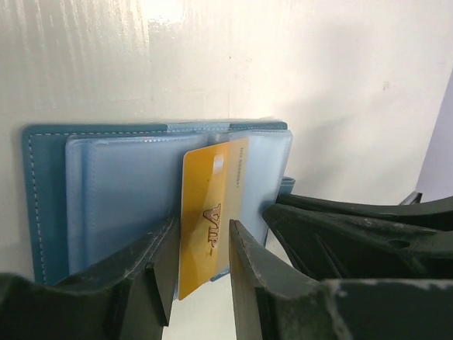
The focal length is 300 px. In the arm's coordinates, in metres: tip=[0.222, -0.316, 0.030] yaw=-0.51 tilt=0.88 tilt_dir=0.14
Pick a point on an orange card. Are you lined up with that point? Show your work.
Orange card: at (206, 209)
Where the gripper would land if lowered vertically: (185, 213)
Gap right in the picture ~ 0.015 m
Gap up in the picture ~ -0.004 m
Picture right, in the arm's axes = (cos(yaw), sin(yaw)) = (cos(-0.51), sin(-0.51)) = (0.873, -0.488)
Picture up, in the arm's axes = (-sin(yaw), cos(yaw)) = (0.488, 0.873)
Move = gap right * picture right + gap up * picture up = 0.015 * (0.873, -0.488) + (-0.004) * (0.488, 0.873) = (0.011, -0.011) m
New position = tip + move = (0.222, -0.316) + (0.011, -0.011) = (0.233, -0.327) m
Length of the move = sqrt(0.011**2 + (-0.011)**2) = 0.016 m
Lined up (within 0.02 m)? 0.016 < 0.02, so yes
